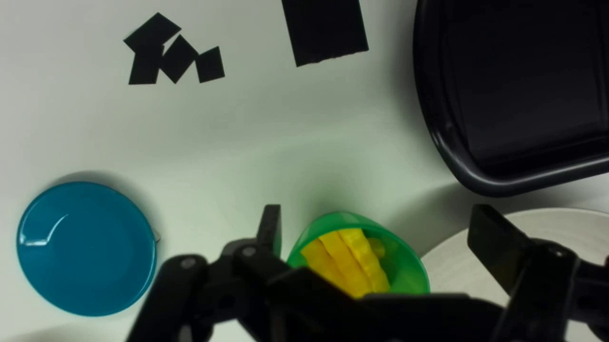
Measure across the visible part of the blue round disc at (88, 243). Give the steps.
Actual size ≈ 9.7 cm
Opposite edges: (66, 311), (107, 186)
Size in pixels = √((107 − 66)² + (311 − 186)²) = 132 px
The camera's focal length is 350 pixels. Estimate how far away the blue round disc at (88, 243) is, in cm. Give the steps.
Distance = focal length × actual size / size in pixels = 350 × 9.7 / 132 = 25.7 cm
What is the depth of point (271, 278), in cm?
9.5
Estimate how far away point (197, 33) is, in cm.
23.3
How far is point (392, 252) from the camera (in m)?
0.210
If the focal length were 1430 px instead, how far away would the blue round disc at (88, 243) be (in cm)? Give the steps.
Distance = focal length × actual size / size in pixels = 1430 × 9.7 / 132 = 105.1 cm
